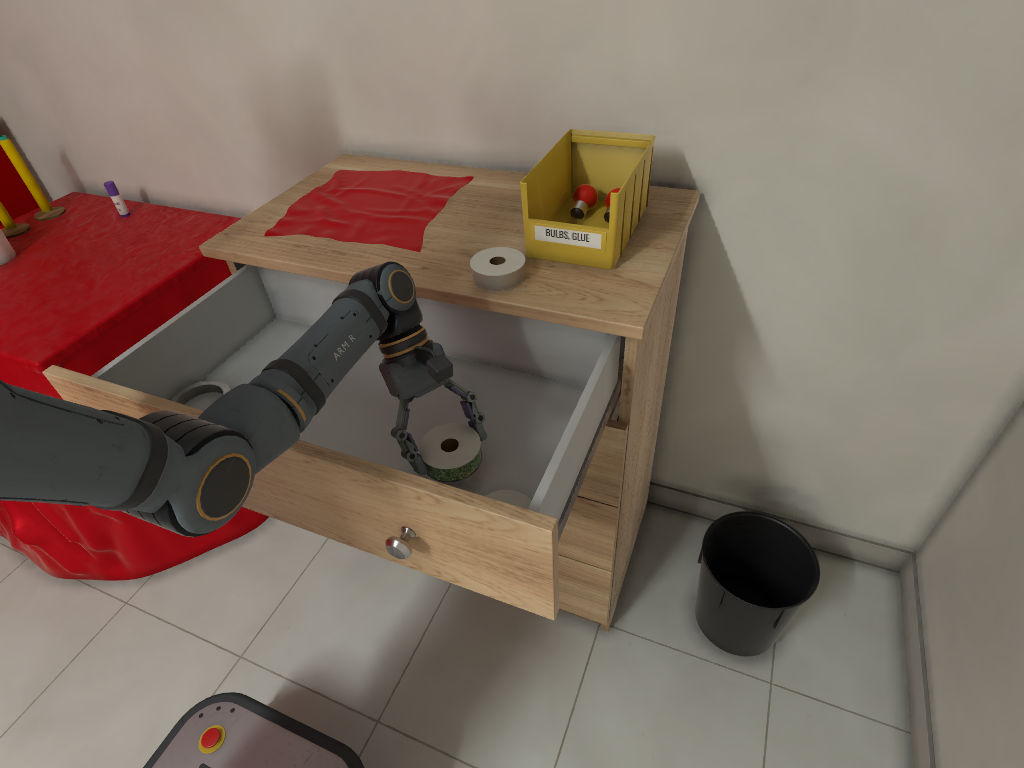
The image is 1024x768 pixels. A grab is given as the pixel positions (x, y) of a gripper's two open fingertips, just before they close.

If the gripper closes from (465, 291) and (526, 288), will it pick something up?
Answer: No

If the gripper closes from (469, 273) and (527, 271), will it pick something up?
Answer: Yes

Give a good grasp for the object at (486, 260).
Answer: [[469, 276], [527, 271]]

